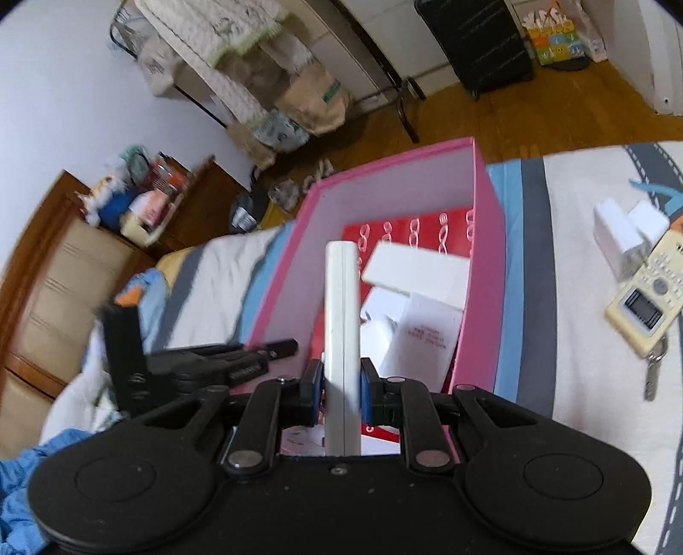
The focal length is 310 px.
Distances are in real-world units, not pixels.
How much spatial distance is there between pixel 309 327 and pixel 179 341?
45.5 cm

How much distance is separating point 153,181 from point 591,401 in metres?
1.491

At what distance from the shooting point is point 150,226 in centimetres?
104.3

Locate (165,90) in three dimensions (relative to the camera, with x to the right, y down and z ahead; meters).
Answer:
(-0.929, -1.108, 1.267)

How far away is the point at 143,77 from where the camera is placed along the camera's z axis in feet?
3.876

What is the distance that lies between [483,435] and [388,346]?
0.219 metres

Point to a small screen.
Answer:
(643, 310)

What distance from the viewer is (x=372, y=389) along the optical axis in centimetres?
10.2

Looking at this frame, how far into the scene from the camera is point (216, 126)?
5.134ft

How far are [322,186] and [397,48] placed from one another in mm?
1329

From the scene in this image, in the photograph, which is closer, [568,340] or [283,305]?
[568,340]

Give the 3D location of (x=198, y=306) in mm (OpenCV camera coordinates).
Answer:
(-319, 24, 683)

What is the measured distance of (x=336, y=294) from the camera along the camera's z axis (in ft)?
0.462

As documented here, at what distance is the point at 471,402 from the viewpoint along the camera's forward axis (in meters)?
0.080

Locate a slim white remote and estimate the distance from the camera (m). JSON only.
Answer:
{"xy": [342, 325], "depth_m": 0.134}

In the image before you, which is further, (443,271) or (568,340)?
(443,271)

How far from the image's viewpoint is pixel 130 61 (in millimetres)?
1101

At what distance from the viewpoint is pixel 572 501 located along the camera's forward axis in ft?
0.117

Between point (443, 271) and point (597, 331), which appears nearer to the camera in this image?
point (597, 331)
